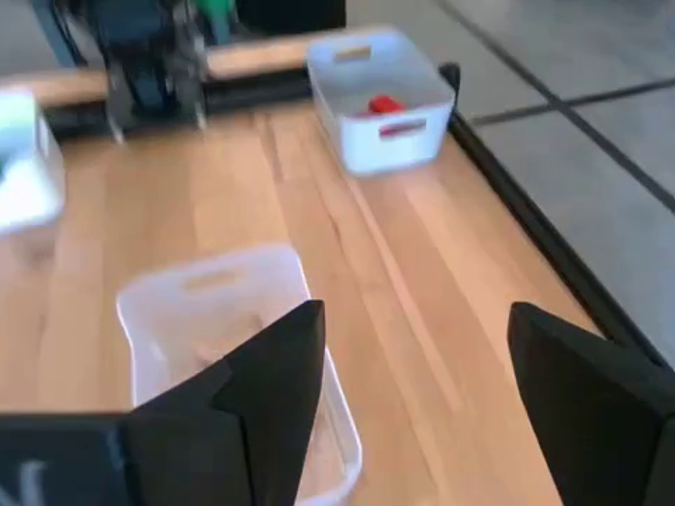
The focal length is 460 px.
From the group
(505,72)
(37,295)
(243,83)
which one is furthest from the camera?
(505,72)

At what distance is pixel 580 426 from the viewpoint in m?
0.074

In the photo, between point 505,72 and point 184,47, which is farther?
point 505,72

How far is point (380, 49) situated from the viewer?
63.0 centimetres

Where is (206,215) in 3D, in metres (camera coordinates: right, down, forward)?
(-0.145, -0.042, 0.521)

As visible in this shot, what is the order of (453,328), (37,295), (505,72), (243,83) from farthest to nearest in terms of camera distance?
(505,72) > (243,83) > (37,295) > (453,328)

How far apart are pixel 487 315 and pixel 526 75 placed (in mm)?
2167

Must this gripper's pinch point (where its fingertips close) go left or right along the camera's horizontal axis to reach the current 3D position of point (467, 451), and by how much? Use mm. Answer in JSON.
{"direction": "right", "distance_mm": 81}

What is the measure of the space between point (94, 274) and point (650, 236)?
1.652 m

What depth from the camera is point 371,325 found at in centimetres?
41.9

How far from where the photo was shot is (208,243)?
1.618 ft

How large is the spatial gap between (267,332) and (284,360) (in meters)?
0.010

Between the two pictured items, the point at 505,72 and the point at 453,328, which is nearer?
the point at 453,328

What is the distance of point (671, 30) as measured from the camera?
245.8 cm

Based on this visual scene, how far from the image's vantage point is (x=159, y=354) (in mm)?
396

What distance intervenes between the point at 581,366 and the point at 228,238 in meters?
0.453

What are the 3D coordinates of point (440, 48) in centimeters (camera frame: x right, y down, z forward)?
(55.3, -108.9, 238.6)

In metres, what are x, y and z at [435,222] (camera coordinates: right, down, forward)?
(0.109, -0.034, 0.500)

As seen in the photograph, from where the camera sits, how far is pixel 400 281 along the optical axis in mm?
449

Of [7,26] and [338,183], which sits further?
[7,26]

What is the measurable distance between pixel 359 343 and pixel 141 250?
252mm

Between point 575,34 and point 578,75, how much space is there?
0.470 meters

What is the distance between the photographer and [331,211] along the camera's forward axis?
1.696 feet

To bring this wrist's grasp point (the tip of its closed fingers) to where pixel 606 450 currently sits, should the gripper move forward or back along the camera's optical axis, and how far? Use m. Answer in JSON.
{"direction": "back", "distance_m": 0.041}

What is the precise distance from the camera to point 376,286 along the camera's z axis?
1.469 ft

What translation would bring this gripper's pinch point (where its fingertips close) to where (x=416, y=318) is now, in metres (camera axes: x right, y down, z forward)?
(0.056, 0.043, 0.313)

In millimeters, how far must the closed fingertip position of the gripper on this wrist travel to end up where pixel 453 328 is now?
321
